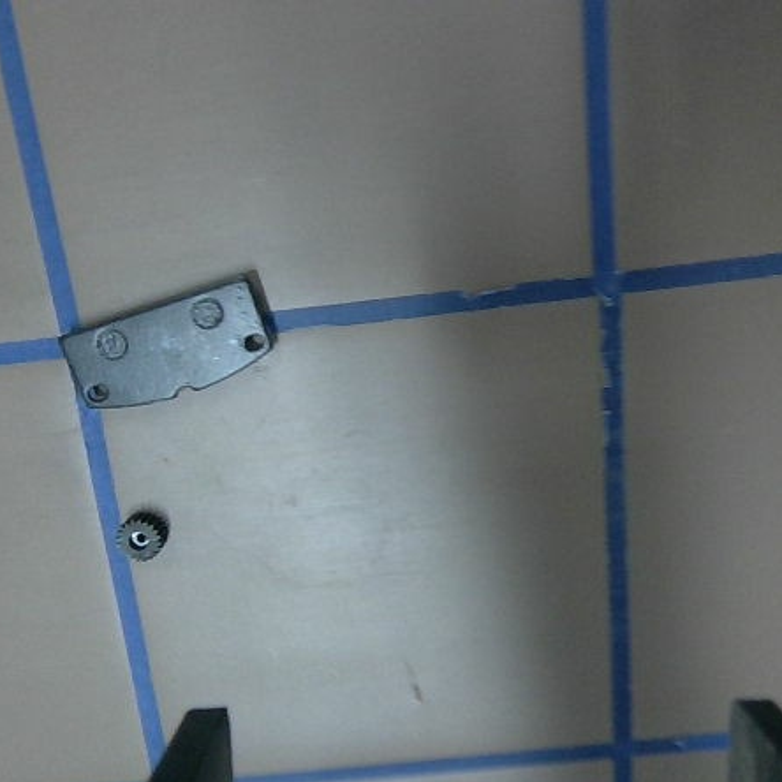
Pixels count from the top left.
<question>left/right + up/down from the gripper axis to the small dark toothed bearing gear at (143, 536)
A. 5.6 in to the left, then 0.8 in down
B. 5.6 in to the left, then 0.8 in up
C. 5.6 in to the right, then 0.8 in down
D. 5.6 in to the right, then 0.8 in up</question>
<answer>A. 5.6 in to the left, then 0.8 in down</answer>
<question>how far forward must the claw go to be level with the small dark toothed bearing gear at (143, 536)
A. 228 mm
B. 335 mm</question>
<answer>A. 228 mm</answer>
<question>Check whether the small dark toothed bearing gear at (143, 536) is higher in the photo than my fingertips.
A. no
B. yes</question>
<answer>B. yes</answer>
